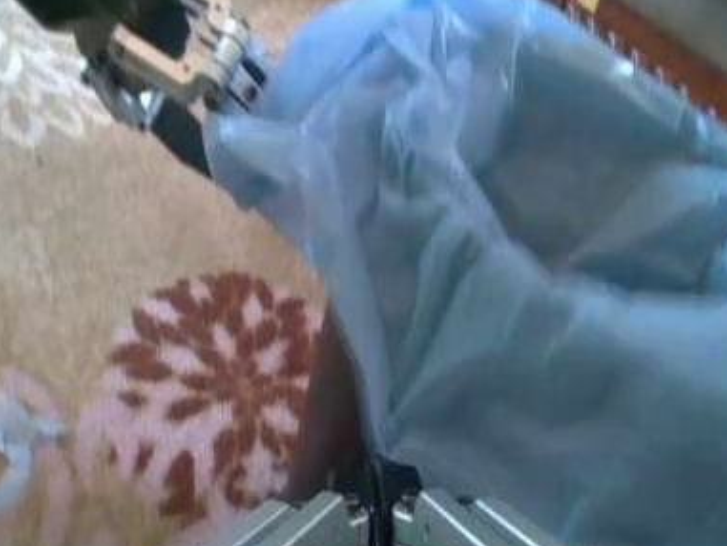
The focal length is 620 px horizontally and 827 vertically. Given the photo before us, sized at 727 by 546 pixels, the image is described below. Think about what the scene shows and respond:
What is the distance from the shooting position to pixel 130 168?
2.017ft

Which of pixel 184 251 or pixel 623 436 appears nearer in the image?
pixel 623 436

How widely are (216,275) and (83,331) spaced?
125mm

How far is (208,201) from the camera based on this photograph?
0.621 metres

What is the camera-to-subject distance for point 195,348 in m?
0.492

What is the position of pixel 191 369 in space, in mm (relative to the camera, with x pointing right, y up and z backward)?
(-134, -56, -478)

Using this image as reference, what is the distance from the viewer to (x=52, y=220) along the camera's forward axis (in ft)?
1.756

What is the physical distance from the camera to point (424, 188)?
0.202 m

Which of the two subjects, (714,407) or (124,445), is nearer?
(714,407)

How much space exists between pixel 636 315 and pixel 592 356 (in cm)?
1.4

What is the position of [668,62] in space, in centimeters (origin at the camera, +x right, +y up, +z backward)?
(39.9, 20.7, -83.5)

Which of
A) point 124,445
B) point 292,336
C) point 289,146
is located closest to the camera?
point 289,146

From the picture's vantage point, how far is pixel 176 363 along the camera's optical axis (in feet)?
1.563

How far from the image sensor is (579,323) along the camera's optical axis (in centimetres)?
18.2

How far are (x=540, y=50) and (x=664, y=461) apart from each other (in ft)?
0.604

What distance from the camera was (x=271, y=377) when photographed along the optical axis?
0.499 metres

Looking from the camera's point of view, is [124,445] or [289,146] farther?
[124,445]

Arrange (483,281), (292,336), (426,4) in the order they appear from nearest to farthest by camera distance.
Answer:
(483,281)
(426,4)
(292,336)

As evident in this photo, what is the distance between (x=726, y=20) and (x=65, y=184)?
2.532 feet

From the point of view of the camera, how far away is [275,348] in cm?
51.9

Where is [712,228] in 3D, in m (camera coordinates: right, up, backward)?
(0.157, 0.015, -0.288)

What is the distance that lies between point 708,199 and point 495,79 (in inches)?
4.15

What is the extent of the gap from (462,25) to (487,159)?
2.08 inches
